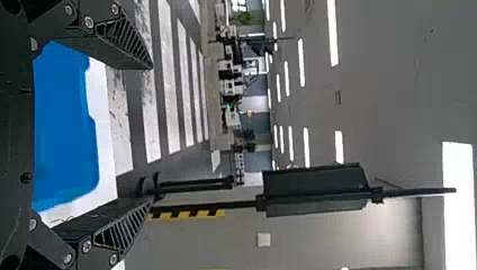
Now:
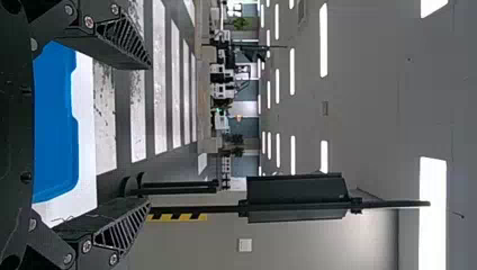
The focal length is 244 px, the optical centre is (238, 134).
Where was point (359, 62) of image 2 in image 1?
[371, 48]
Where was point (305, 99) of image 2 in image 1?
[316, 90]
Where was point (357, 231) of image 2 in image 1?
[379, 222]
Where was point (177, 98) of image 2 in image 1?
[187, 97]
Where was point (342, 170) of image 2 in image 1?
[359, 160]
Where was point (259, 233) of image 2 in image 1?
[278, 228]
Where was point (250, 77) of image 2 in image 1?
[258, 71]
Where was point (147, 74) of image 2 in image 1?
[157, 75]
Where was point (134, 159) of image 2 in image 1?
[149, 159]
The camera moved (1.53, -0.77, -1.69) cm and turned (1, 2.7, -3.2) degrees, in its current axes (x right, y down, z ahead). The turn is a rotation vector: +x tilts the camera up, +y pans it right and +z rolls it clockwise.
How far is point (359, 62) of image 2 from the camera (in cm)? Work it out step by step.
In image 1: (371, 48)
Lens distortion: small
With the camera's turn undone = (371, 48) rotated by (-1, -2.7, 3.2) degrees = (360, 62)
Shift in x = 360 − 359 = 1 px, too small to triangulate
Depth ≈ 323.0 cm
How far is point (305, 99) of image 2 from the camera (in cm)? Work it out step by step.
In image 1: (316, 90)
Lens distortion: small
With the camera's turn undone = (316, 90) rotated by (-1, -2.7, 3.2) degrees = (305, 99)
Shift in x = 305 − 305 = 0 px, too small to triangulate
Depth ≈ 572.8 cm
